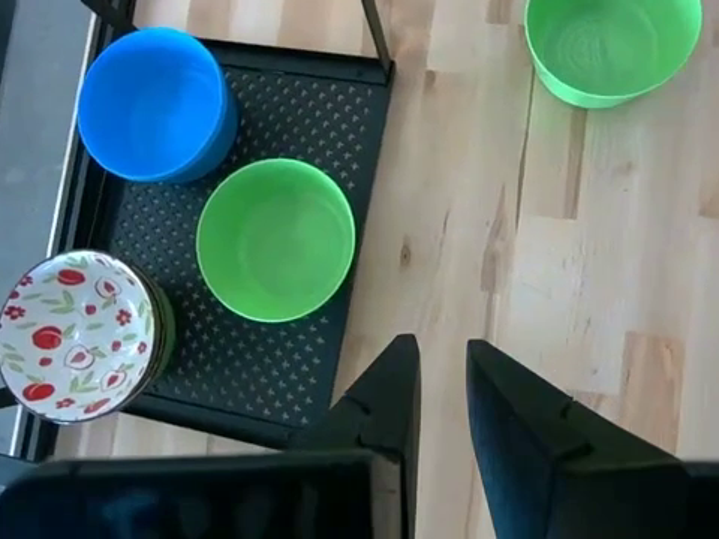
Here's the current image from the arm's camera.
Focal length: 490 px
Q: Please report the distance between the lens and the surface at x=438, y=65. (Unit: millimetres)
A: Depth: 392 millimetres.
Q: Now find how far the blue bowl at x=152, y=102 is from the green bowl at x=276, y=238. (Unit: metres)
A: roughly 0.160 metres
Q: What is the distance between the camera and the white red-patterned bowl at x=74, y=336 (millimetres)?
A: Estimated at 398 millimetres.
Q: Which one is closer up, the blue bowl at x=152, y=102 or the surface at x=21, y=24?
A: The blue bowl at x=152, y=102 is nearer.
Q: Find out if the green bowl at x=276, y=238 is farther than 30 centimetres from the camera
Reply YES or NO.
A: YES.
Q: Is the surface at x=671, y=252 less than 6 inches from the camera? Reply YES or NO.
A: NO.
